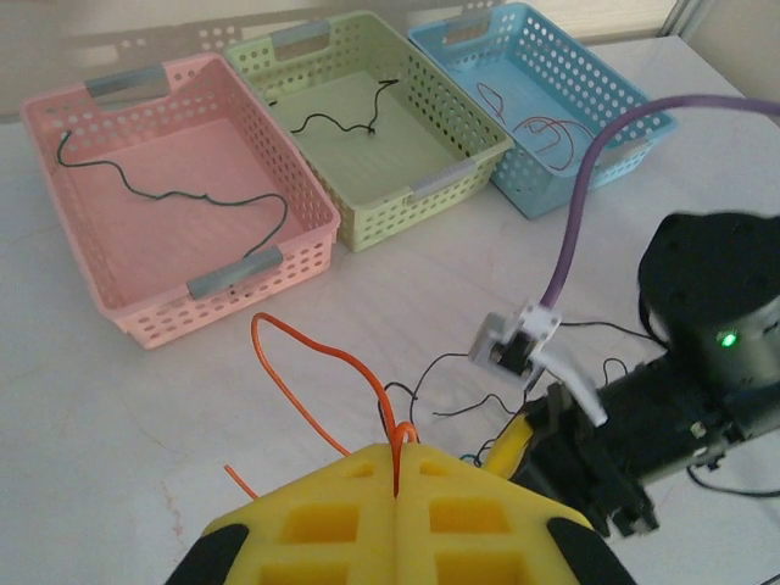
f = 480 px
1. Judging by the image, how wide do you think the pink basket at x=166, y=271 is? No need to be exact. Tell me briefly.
21 centimeters wide.
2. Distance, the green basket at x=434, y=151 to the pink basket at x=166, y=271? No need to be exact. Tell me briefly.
That's roughly 34 centimeters.
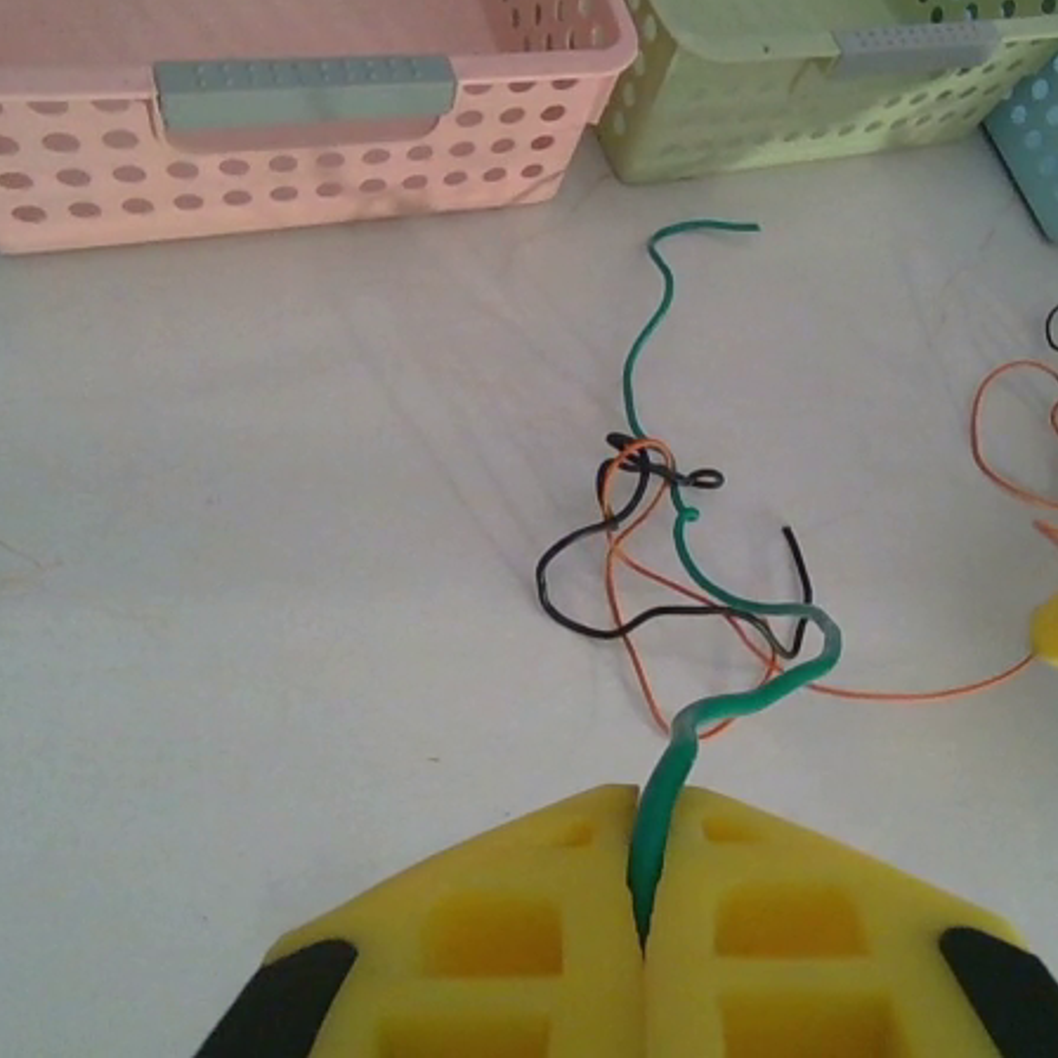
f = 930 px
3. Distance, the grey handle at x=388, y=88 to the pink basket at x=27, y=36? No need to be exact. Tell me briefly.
That's roughly 16 centimeters.
